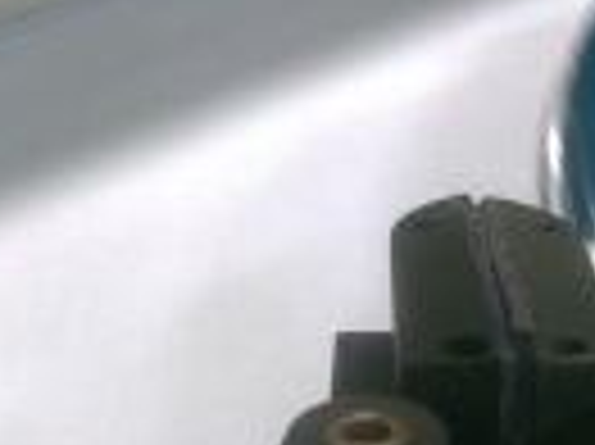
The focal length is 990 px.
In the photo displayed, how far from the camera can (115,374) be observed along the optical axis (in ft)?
0.585

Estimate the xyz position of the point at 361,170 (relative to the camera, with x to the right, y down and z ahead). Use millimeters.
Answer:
(14, -11, 212)

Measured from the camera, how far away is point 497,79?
23.2 cm

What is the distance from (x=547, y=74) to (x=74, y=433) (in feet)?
0.447

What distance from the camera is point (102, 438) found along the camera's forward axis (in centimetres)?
17.0

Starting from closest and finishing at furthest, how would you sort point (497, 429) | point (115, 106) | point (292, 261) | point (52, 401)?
point (497, 429), point (52, 401), point (292, 261), point (115, 106)

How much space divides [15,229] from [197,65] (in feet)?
0.187

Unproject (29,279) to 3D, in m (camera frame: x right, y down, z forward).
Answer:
(-0.049, 0.011, 0.190)

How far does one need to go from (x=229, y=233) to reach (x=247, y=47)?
0.053 m

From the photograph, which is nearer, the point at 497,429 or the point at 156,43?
the point at 497,429

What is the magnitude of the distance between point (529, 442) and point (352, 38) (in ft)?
0.545

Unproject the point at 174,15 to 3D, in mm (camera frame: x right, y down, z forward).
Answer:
(-27, -47, 237)

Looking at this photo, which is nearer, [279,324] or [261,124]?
[279,324]

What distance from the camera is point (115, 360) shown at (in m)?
0.180

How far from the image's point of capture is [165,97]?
0.221 meters

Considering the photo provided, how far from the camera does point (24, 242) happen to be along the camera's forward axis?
0.195 metres

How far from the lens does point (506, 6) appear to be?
248 mm

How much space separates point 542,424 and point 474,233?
36 millimetres

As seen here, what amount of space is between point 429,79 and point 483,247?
128mm

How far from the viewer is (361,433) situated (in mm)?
79

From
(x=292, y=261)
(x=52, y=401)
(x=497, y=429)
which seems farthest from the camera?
(x=292, y=261)

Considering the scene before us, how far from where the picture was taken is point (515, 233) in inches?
4.39

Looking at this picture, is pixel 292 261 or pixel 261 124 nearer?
pixel 292 261
